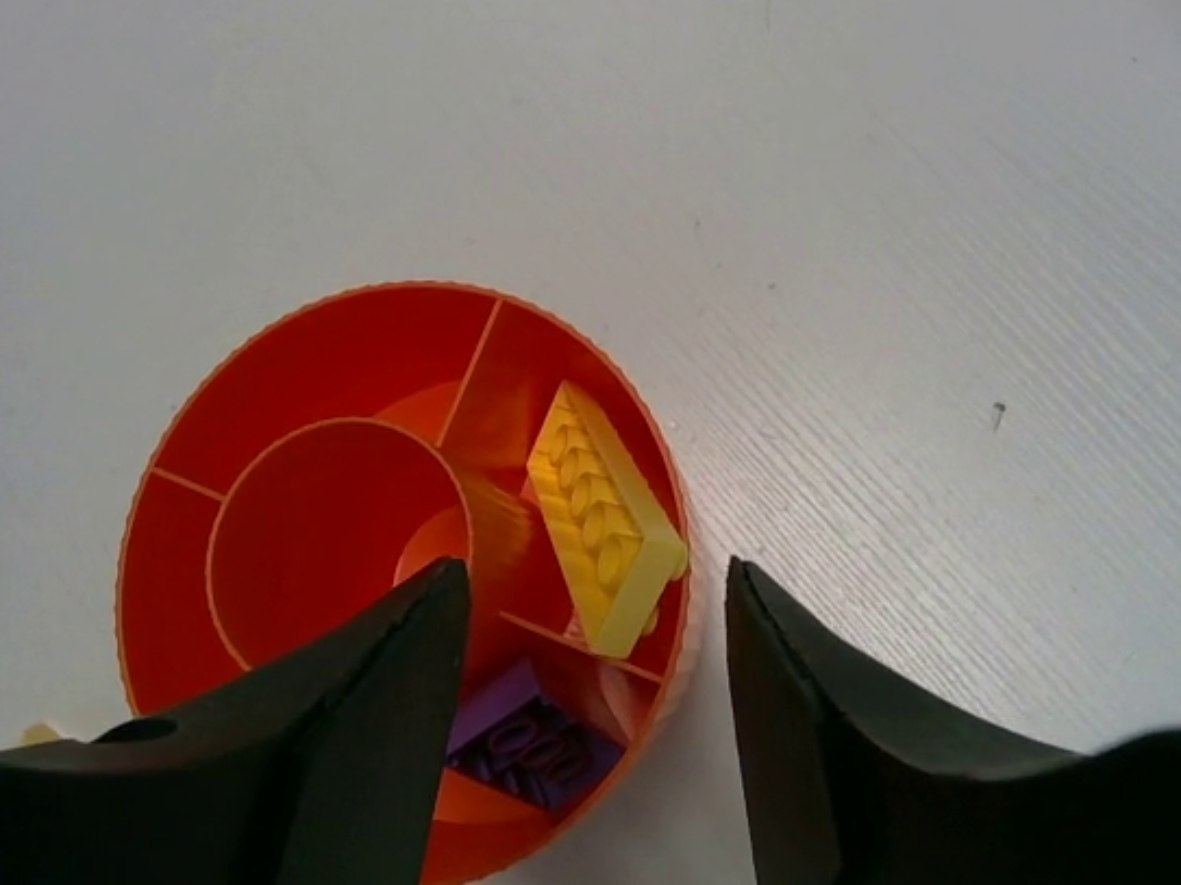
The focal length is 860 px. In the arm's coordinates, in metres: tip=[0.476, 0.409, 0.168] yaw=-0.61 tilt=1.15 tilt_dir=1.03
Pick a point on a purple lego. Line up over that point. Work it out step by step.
Purple lego: at (516, 742)
Going straight down, the gripper lands at: (626, 604)
Offset right in the image ≈ -0.033 m
Offset up in the image ≈ -0.030 m
Image right, in the arm's axes = (cos(yaw), sin(yaw)) = (cos(-0.61), sin(-0.61)) = (0.820, -0.573)
Image up, in the arm's axes = (-sin(yaw), cos(yaw)) = (0.573, 0.820)
Move = offset right × image right + offset up × image up = -0.033 × (0.820, -0.573) + (-0.030) × (0.573, 0.820) = (-0.044, -0.006) m
New position = tip + move = (0.476, 0.409) + (-0.044, -0.006) = (0.432, 0.403) m
Length of the move = √((-0.044)² + (-0.006)²) = 0.044 m
Lined up already (within 0.02 m)? 0.044 ≥ 0.02, so no
